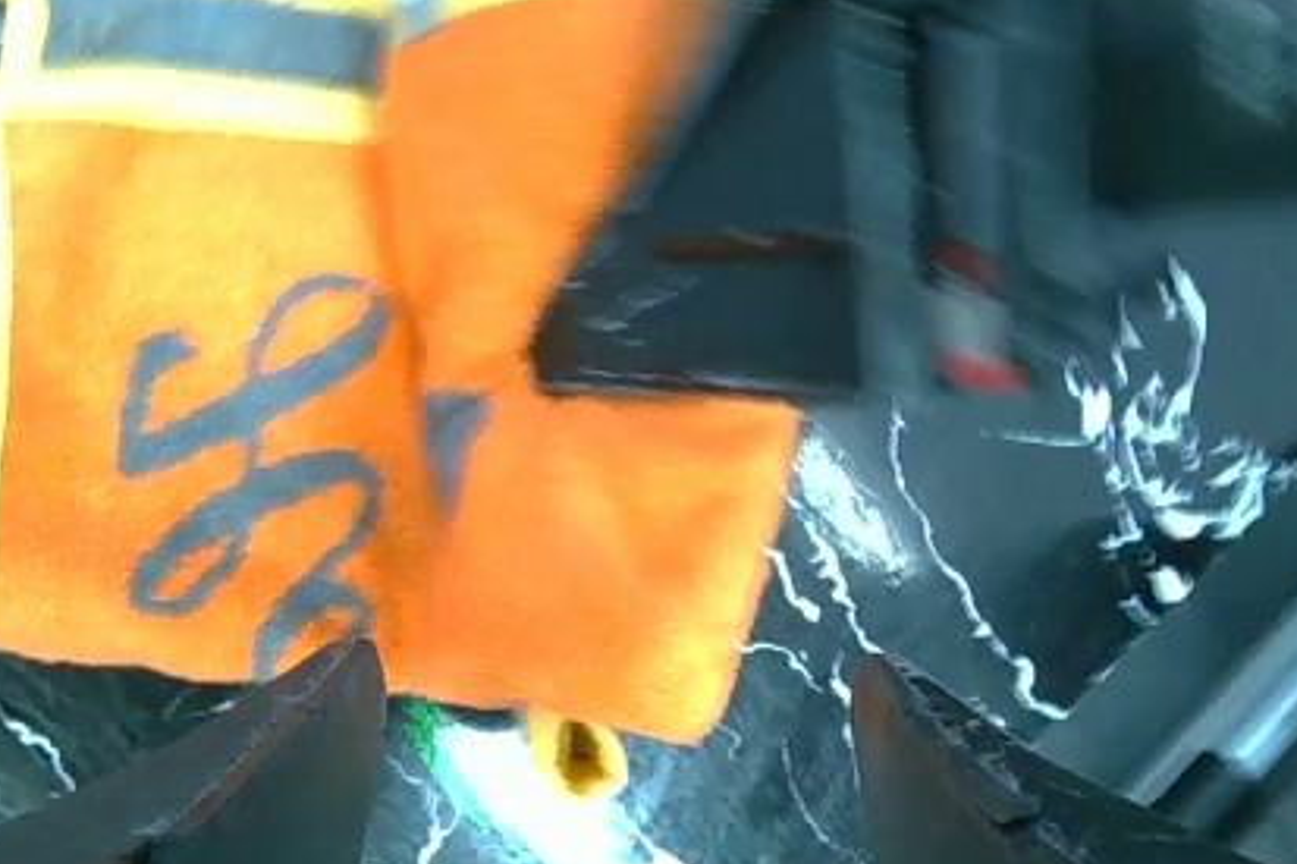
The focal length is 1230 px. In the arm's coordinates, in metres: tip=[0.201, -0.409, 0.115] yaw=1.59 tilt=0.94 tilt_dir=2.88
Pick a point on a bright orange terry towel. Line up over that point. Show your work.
Bright orange terry towel: pixel (274, 221)
Going straight down, the gripper lands at: (479, 651)
Error right in the image ≈ -0.033 m
Error up in the image ≈ 0.080 m
Image right, in the arm's axes = (cos(yaw), sin(yaw)) = (cos(1.59), sin(1.59)) = (-0.019, 1.000)
Image up, in the arm's axes = (-sin(yaw), cos(yaw)) = (-1.000, -0.019)
Move = error right · image right + error up · image up = -0.033 · (-0.019, 1.000) + 0.080 · (-1.000, -0.019) = (-0.079, -0.035) m
New position = tip + move = (0.201, -0.409) + (-0.079, -0.035) = (0.122, -0.444) m
Distance to move = √((-0.079)² + (-0.035)²) = 0.086 m
Already lined up (within 0.02 m)? 0.086 ≥ 0.02, so no
